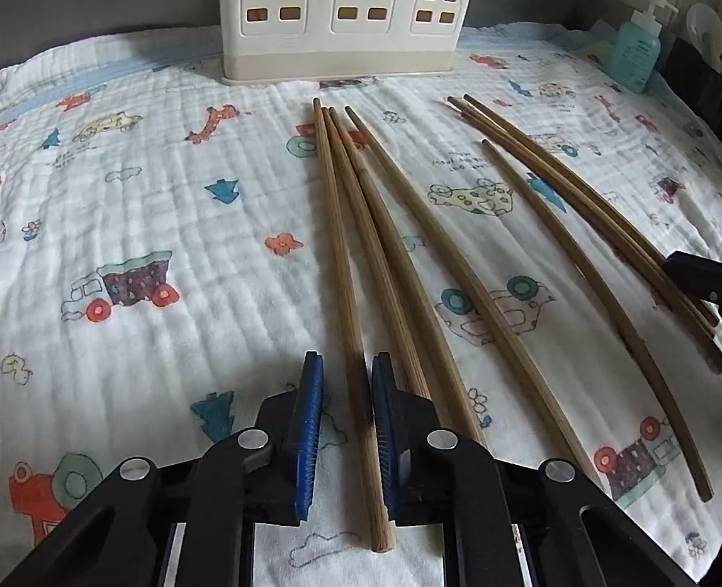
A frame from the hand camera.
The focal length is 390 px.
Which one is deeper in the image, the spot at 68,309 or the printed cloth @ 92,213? The printed cloth @ 92,213 is further.
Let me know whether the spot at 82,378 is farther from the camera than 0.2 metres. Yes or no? no
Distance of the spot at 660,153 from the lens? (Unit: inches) About 11.0 inches from the camera.
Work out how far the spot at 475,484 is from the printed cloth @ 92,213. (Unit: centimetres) That's roughly 19.3 centimetres.
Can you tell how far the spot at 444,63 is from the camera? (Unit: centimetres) It's about 27.8 centimetres away.
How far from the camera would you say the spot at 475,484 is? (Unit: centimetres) Close to 6.6 centimetres.
